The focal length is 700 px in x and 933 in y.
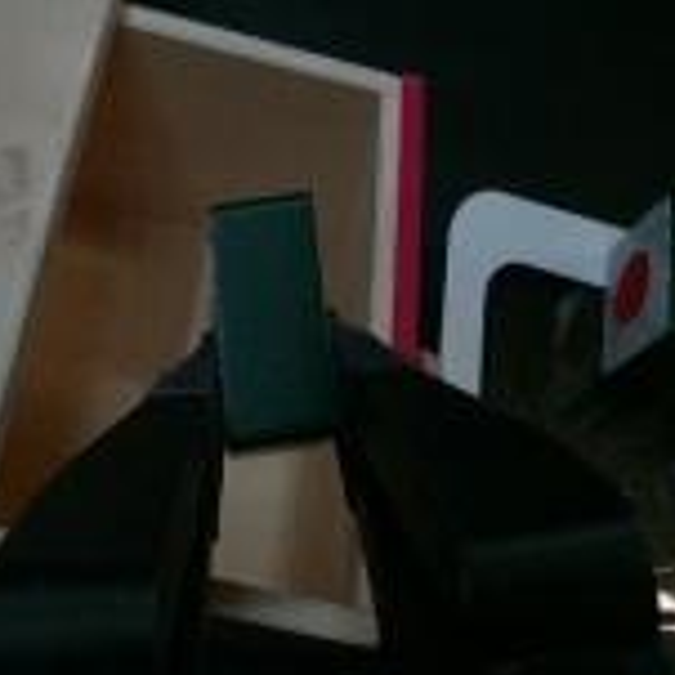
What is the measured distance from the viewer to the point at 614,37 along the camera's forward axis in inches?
13.12

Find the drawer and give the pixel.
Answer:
(207, 145)

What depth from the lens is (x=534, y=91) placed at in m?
0.317

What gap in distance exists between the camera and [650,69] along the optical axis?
0.333 m

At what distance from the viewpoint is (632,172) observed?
31.6cm

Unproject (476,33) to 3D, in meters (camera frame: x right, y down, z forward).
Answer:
(0.063, -0.104, 0.319)

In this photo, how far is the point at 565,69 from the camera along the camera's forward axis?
324 millimetres

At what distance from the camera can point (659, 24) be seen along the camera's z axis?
34.1 cm

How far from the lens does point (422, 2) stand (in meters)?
0.318

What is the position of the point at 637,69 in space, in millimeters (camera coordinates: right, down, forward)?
(138, -93, 331)

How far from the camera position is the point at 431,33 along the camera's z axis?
31.5 centimetres
